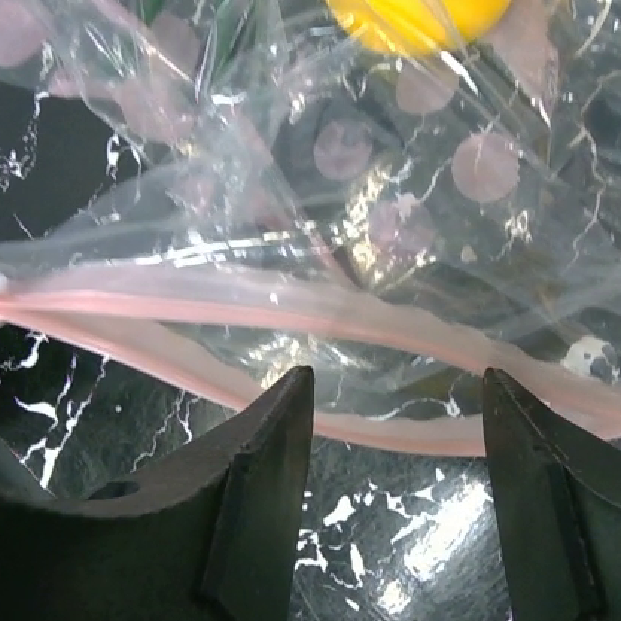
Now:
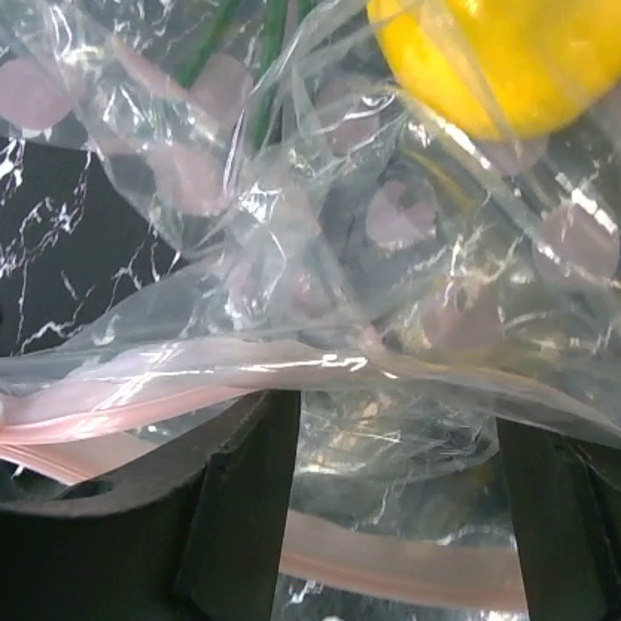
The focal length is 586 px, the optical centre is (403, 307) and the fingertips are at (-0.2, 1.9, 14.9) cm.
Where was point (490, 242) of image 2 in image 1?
[417, 174]
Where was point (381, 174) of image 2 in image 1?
[323, 120]
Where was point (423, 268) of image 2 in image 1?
[364, 195]
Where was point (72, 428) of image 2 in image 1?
[78, 303]
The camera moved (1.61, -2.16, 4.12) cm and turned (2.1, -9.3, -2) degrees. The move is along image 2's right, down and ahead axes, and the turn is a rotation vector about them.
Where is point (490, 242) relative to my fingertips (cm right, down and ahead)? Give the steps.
In image 1: (417, 174)
Lens distortion: small
Corrected for the turn = (417, 174) rotated by (-2.1, 9.3, 2) degrees = (517, 197)
Shift in y = 197 − 242 = -45 px
Pixels from centre = 197 − 307 = -110 px
Depth = (focal length × move down − pixels from centre × move ahead) ÷ shift = (586 × (-2.16) − (-110) × 4.12) ÷ (-45) = (-1265.76 − (-453.2)) ÷ (-45) = -812.56 ÷ (-45) = 18.1 cm
Right of the camera = (x − centre x) × depth ÷ focal length = (490 − 403) × 18.1 ÷ 586 = 2.7 cm
Down from the camera = (y − centre y) × depth ÷ focal length = (242 − 307) × 18.1 ÷ 586 = -2.0 cm
From the fingertips = (right, down, depth) − fingertips = (2.7, -2.0, 18.1) − (-0.2, 1.9, 14.9) = (2.9, -3.9, 3.2) cm
Between the fingers? no
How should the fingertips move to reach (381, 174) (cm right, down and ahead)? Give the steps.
In image 1: (323, 120)
Lens distortion: small
Corrected for the turn = (323, 120) rotated by (-2.1, 9.3, 2) degrees = (425, 144)
Shift in x = 425 − 381 = 44 px
Pixels from centre = 425 − 403 = 22 px
Depth = (focal length × move right − pixels from centre × move ahead) ÷ shift = (586 × 1.61 − 22 × 4.12) ÷ 44 = (943.46 − 90.64) ÷ 44 = 852.82 ÷ 44 = 19.4 cm
Right of the camera = (x − centre x) × depth ÷ focal length = (381 − 403) × 19.4 ÷ 586 = -0.7 cm
Down from the camera = (y − centre y) × depth ÷ focal length = (174 − 307) × 19.4 ÷ 586 = -4.4 cm
From the fingertips = (right, down, depth) − fingertips = (-0.7, -4.4, 19.4) − (-0.2, 1.9, 14.9) = (-0.5, -6.3, 4.5) cm
Between the fingers? no
